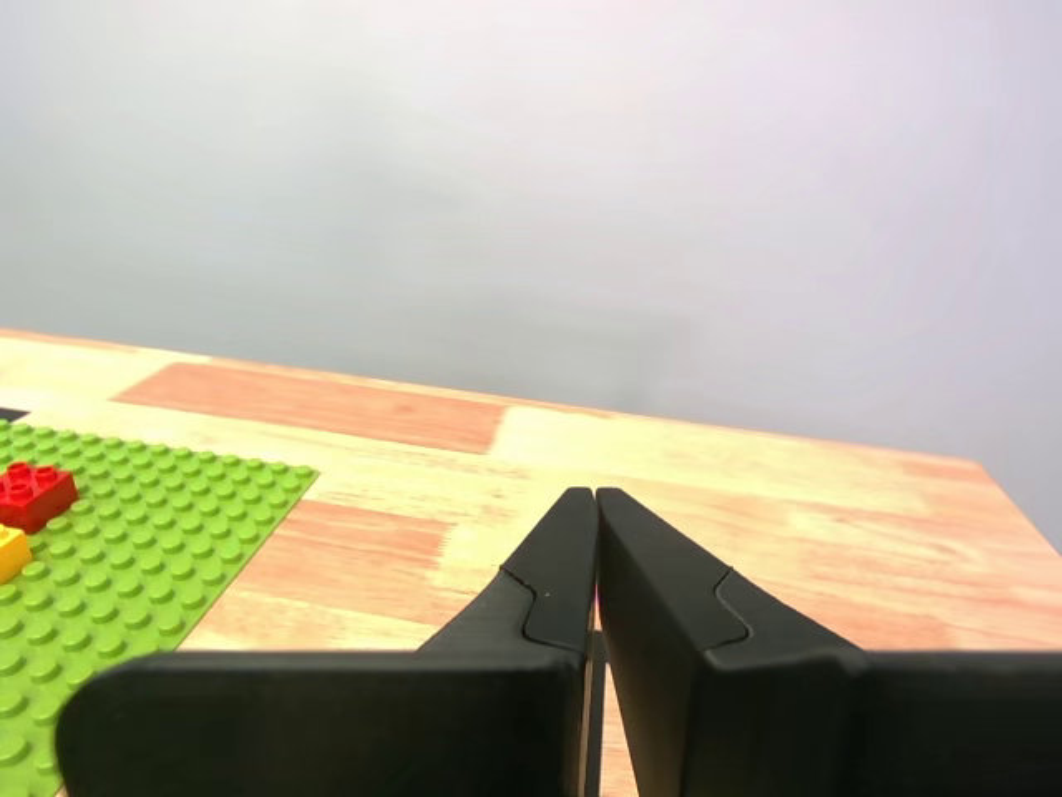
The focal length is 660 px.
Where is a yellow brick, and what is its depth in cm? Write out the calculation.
Pixel: (9, 553)
Opposite edges: (15, 528), (15, 575)
Size in the image = 575 − 528 = 47 px
True size ≈ 2.2 cm
Depth = focal length × true size / size in the image = 660 × 2.2 / 47 = 30.9 cm
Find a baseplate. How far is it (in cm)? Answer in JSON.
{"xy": [151, 532], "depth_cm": 34.9}
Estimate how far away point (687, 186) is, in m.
0.909
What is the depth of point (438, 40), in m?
0.873
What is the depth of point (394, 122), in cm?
92.6
